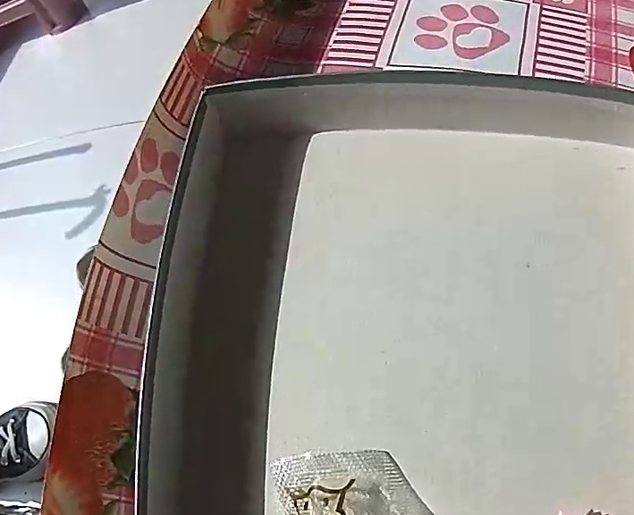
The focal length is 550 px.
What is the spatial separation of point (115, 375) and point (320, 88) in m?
0.145

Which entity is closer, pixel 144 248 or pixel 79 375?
pixel 79 375

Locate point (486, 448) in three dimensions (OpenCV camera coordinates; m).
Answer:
(0.061, 0.069, 0.185)

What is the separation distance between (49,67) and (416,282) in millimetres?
1394

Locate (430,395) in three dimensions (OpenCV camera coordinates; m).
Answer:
(0.042, 0.051, 0.197)

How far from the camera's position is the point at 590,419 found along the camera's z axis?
18.0cm

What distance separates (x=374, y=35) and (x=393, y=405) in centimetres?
19.4

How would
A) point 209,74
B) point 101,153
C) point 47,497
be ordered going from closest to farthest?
point 47,497
point 209,74
point 101,153

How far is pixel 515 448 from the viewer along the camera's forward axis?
0.182m

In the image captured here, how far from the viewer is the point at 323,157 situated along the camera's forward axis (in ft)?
0.816

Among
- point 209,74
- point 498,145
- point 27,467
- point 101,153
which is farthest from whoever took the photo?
point 101,153

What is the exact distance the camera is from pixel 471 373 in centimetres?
19.7

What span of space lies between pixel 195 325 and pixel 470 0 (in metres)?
0.221

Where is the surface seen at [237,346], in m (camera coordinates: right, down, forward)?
(-0.033, 0.035, 0.221)

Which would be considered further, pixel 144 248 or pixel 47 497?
pixel 144 248

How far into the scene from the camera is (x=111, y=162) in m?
1.041

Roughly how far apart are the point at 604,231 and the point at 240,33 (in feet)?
0.684

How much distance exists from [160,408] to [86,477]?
51mm

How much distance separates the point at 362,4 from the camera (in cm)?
29.2

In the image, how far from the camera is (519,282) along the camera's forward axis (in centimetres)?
20.7

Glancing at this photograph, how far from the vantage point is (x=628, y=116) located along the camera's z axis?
207 millimetres

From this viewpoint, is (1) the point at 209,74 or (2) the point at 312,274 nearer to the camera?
(2) the point at 312,274

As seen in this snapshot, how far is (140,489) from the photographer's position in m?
0.177
